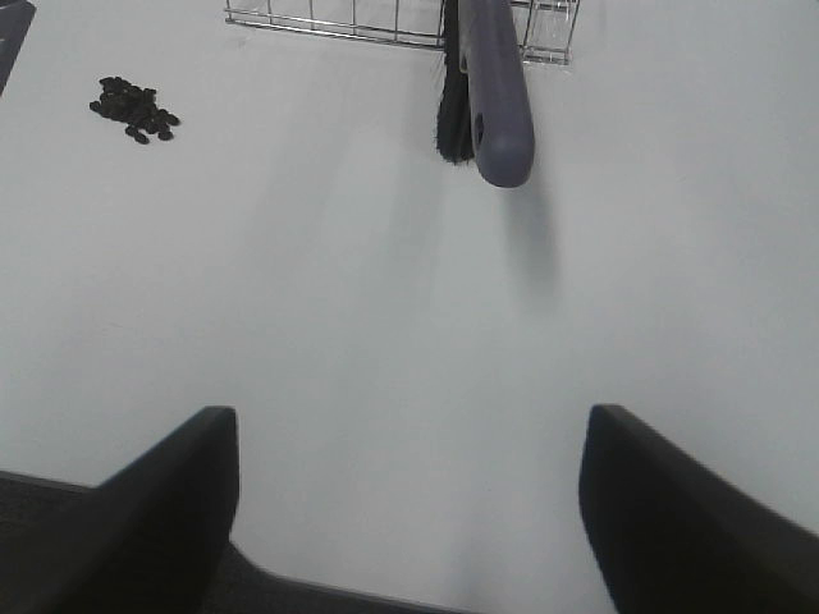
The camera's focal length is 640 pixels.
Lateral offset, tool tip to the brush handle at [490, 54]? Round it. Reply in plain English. The lateral shift required before the jaws line up with the brush handle at [490, 54] is 0.05 meters right.
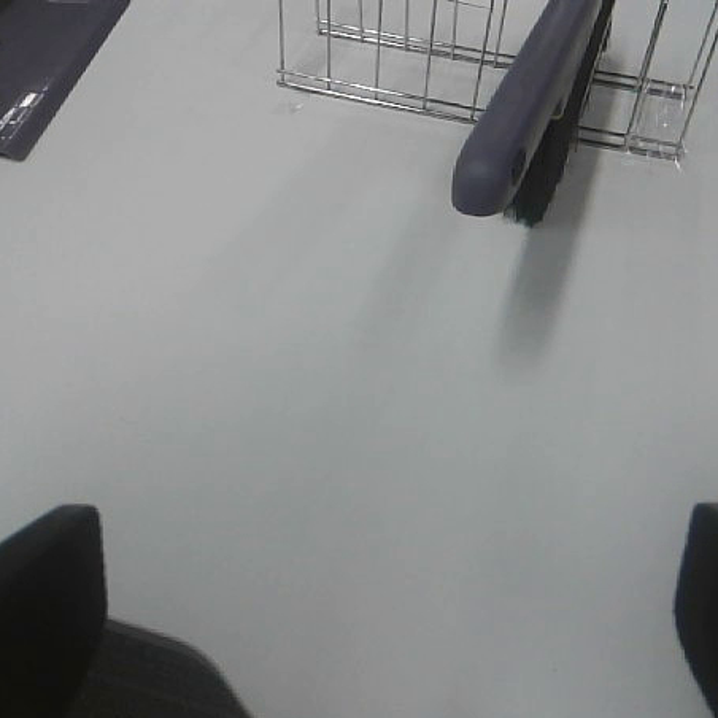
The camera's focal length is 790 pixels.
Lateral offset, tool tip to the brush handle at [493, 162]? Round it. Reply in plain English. The lateral shift required before the jaws line up with the brush handle at [493, 162] is 0.05 meters right.
